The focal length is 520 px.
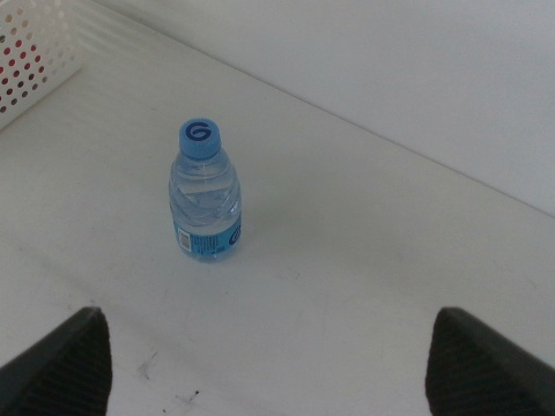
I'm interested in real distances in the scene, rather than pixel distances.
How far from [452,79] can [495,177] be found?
13.0cm

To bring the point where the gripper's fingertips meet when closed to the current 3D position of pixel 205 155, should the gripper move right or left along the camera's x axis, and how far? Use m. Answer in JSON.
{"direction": "left", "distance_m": 0.054}

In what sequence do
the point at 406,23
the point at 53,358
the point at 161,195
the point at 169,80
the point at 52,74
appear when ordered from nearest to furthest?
the point at 53,358 < the point at 406,23 < the point at 161,195 < the point at 52,74 < the point at 169,80

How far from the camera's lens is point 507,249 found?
0.57 m

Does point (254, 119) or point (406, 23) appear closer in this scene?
point (406, 23)

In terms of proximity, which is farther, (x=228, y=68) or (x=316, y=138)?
(x=228, y=68)

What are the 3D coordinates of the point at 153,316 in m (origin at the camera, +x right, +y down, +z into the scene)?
(-0.118, 0.103, 0.492)

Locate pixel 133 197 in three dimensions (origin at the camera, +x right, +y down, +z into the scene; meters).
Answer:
(-0.157, -0.012, 0.561)

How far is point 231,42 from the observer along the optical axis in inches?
26.23

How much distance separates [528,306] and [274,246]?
0.25m

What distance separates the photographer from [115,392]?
45.1 centimetres

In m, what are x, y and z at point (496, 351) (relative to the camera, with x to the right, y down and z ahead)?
(0.039, 0.026, 0.097)

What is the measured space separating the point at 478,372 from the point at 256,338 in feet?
1.33

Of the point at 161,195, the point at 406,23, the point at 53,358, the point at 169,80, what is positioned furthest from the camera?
the point at 169,80

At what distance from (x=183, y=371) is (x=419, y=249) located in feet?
0.89

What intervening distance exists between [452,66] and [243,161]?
0.782 feet

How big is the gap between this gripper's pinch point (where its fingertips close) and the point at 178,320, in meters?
0.39

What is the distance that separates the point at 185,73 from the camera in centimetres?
66.7

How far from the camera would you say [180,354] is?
0.47m

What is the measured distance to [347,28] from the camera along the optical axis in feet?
1.81

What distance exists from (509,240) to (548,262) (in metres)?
0.04

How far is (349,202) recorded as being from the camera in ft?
1.92

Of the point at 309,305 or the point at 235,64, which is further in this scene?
the point at 235,64

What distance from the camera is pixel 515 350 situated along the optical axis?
0.323 ft

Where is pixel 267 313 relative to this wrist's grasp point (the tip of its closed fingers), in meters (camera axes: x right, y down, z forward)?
(-0.008, 0.070, 0.385)

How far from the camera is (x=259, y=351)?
48.2 cm

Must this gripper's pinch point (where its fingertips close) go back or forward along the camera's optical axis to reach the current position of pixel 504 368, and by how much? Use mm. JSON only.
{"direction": "back", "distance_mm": 28}
